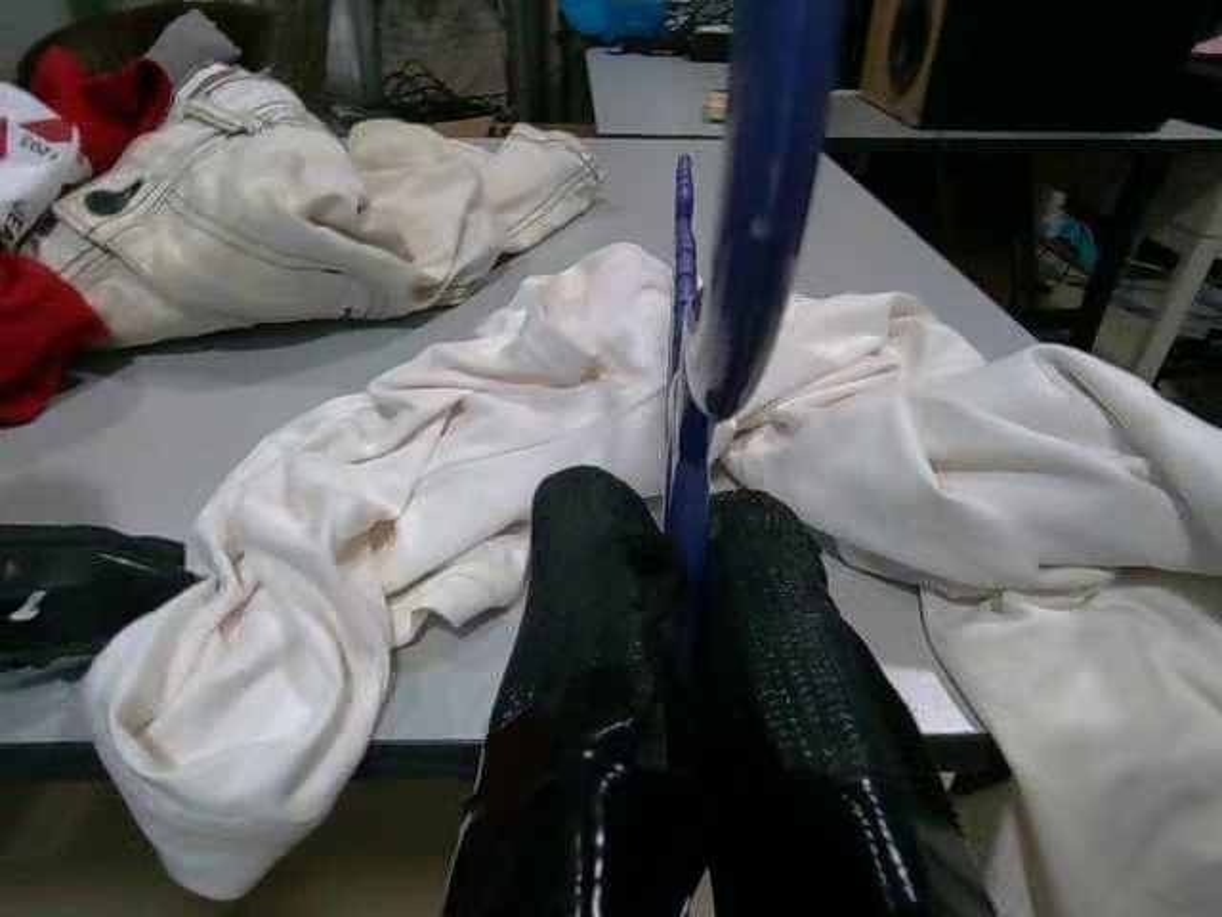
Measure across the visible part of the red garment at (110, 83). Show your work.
Actual span ≈ 5.5 cm
Edge pixels: (66, 117), (142, 59)
Span in pixels = √((142 - 66)² + (117 - 59)²) = 96 px
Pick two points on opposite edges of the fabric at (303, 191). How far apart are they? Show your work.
Actual span ≈ 35.0 cm
Edge pixels: (58, 217), (594, 161)
Span in pixels = √((594 - 58)² + (217 - 161)²) = 539 px
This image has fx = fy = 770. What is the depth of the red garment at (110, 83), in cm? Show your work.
Distance from the camera = focal length · actual span / span in pixels = 770 · 5.5 / 96 = 44.1 cm
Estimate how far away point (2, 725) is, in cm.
20.1
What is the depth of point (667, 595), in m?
0.073
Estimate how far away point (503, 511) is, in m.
0.249
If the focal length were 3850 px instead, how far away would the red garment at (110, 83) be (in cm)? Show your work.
Distance from the camera = focal length · actual span / span in pixels = 3850 · 5.5 / 96 = 220.6 cm
